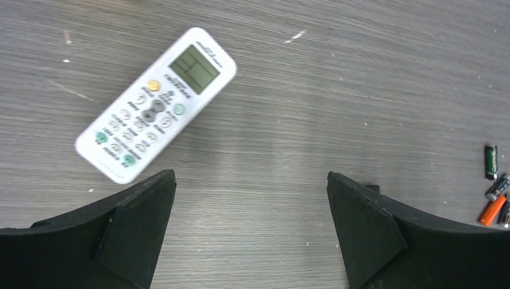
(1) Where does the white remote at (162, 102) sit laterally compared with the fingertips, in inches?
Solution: 2.6in to the left.
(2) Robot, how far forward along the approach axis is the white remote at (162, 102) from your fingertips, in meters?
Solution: About 0.069m.
